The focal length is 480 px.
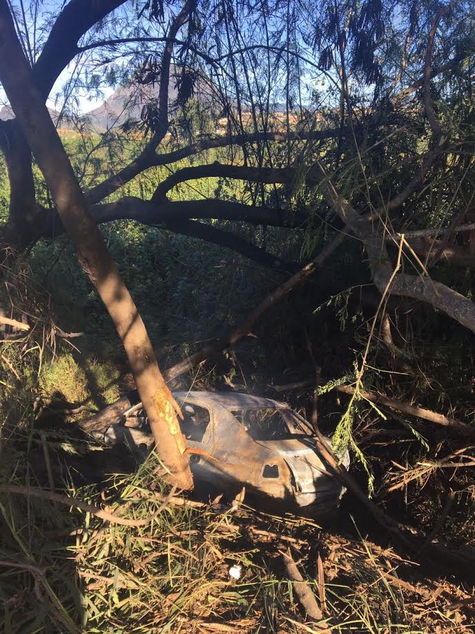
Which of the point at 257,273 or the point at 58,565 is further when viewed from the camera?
the point at 257,273

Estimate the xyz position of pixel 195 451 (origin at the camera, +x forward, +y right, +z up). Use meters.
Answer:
(4.62, -0.41, -1.31)

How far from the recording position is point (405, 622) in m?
3.39

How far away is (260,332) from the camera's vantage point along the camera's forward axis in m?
7.46

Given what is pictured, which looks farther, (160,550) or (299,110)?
(299,110)

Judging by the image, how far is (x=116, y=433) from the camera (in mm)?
5730

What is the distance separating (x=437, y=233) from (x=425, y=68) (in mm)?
1763

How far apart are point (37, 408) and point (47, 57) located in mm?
4268

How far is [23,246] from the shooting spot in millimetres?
6426

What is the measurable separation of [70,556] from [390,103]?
619cm

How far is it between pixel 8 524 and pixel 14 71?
356cm

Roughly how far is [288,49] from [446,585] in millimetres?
6775

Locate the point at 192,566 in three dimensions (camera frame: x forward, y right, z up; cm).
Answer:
(368, -35, -193)

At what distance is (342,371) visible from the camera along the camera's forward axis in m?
6.45

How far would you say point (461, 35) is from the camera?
17.9ft

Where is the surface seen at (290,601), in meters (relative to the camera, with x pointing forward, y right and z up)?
(3.46, 0.38, -2.06)

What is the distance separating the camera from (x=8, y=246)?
586cm

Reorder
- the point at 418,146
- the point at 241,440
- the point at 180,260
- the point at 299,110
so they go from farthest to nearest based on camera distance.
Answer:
the point at 180,260 > the point at 299,110 > the point at 418,146 > the point at 241,440

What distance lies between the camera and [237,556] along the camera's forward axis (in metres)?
3.91

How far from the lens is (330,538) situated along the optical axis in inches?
173

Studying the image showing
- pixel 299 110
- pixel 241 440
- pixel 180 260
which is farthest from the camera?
pixel 180 260

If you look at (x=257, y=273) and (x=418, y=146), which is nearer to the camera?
(x=418, y=146)

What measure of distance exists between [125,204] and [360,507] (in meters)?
5.05
